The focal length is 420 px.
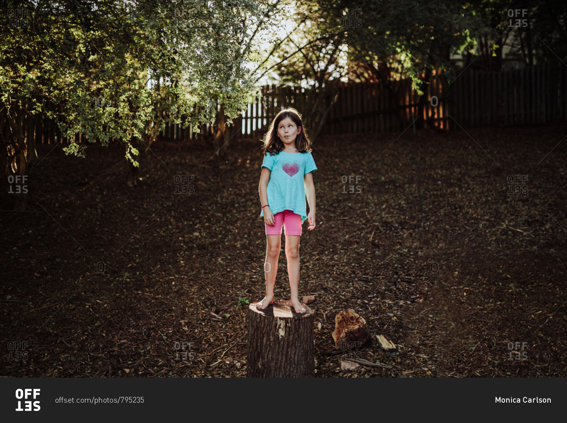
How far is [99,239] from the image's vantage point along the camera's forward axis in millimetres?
6805

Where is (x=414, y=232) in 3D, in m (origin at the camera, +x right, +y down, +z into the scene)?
(2.24, 0.36, 7.24)

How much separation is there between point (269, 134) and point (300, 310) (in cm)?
170

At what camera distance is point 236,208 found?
8.21m

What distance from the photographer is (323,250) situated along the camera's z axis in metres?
6.89

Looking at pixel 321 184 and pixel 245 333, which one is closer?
pixel 245 333

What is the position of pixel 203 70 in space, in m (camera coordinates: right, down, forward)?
(-0.87, -1.54, 4.61)

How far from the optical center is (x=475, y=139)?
11.4 m

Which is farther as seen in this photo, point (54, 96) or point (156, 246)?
point (156, 246)

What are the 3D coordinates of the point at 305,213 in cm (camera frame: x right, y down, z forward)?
(21, 2, 391)

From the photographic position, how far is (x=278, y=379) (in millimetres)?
3844

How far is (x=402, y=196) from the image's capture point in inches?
332

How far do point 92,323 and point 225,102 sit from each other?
3.05 meters

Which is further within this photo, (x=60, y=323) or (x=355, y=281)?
(x=355, y=281)

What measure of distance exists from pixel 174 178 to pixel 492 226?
6353 mm

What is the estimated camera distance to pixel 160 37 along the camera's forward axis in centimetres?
476

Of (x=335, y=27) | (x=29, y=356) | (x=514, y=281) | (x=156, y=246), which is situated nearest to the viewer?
(x=29, y=356)

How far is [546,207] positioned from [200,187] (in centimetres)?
659

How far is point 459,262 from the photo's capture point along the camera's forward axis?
6215 millimetres

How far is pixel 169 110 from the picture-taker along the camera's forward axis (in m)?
5.05

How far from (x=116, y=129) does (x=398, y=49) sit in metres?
6.11

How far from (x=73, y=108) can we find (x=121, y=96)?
0.65 metres

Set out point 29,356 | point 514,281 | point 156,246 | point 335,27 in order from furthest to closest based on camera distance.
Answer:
point 335,27 > point 156,246 > point 514,281 > point 29,356
